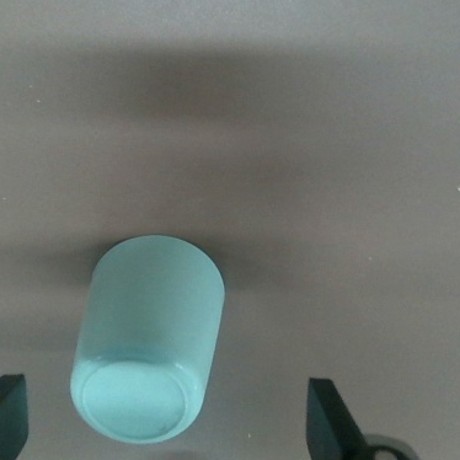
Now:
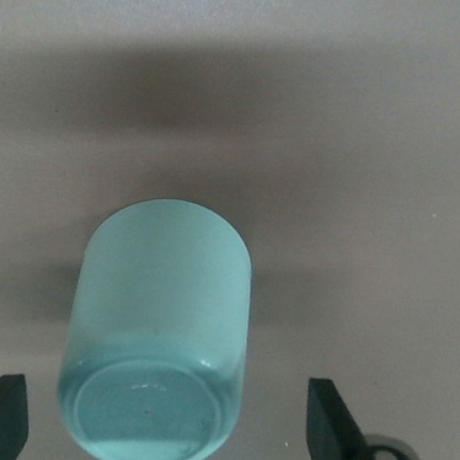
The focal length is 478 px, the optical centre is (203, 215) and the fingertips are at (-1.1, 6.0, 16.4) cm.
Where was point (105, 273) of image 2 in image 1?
[109, 294]
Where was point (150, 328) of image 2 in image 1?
[141, 339]
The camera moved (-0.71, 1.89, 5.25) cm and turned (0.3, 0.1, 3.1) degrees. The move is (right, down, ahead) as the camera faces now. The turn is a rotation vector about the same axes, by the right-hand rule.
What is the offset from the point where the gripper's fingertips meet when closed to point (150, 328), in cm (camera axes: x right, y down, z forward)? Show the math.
In image 1: (141, 339)
Lens distortion: small
Corrected for the turn = (141, 339) rotated by (-0.3, -0.1, -3.1) degrees = (147, 345)
Shift in y = 345 - 328 = 17 px
Pixels from centre = 345 - 215 = 130 px
Depth = (focal length * move down - pixels from centre * move ahead) / shift = (478 * 1.89 - 130 * 5.25) / 17 = (903.42 - 682.5) / 17 = 220.92 / 17 = 13.0 cm
Right of the camera = (x - centre x) * depth / focal length = (150 - 203) * 13.0 / 478 = -1.4 cm
Down from the camera = (y - centre y) * depth / focal length = (328 - 215) * 13.0 / 478 = 3.1 cm
From the fingertips = (right, down, depth) - fingertips = (-1.4, 3.1, 13.0) - (-1.1, 6.0, 16.4) = (-0.3, -2.9, -3.4) cm
Between the fingers? no
